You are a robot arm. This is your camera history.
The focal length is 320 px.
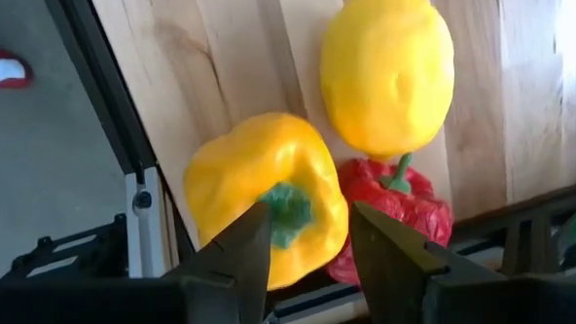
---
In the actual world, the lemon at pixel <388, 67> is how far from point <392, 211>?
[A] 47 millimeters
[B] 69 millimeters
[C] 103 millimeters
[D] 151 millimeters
[B] 69 millimeters

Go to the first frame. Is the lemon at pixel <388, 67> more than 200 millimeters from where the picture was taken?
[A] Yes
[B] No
[B] No

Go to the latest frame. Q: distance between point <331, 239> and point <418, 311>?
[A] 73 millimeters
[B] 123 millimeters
[A] 73 millimeters

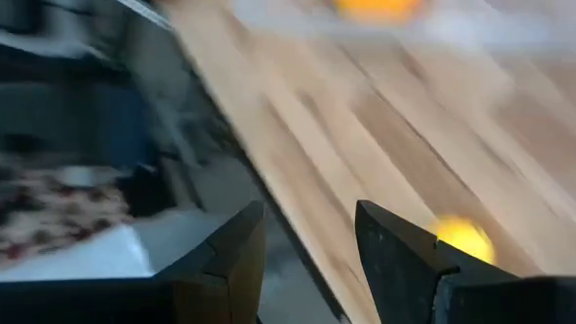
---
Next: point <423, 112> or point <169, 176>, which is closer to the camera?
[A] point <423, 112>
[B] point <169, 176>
[A] point <423, 112>

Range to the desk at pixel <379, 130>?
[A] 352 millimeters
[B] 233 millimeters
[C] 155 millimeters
[A] 352 millimeters

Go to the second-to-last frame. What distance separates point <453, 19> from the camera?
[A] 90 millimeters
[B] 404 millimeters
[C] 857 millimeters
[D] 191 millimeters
[D] 191 millimeters

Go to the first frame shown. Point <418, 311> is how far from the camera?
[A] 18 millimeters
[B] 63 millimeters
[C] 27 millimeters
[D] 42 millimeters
[B] 63 millimeters

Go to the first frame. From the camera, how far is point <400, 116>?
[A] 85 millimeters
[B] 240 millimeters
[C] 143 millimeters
[C] 143 millimeters

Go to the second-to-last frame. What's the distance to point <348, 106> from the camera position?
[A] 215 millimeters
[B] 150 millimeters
[B] 150 millimeters

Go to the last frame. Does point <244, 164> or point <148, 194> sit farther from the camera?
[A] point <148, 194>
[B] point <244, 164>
[A] point <148, 194>

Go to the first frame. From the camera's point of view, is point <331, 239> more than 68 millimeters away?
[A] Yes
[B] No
[A] Yes

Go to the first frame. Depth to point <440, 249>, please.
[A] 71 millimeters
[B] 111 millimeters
[A] 71 millimeters

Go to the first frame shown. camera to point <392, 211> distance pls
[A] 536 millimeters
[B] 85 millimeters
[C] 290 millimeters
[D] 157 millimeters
[D] 157 millimeters

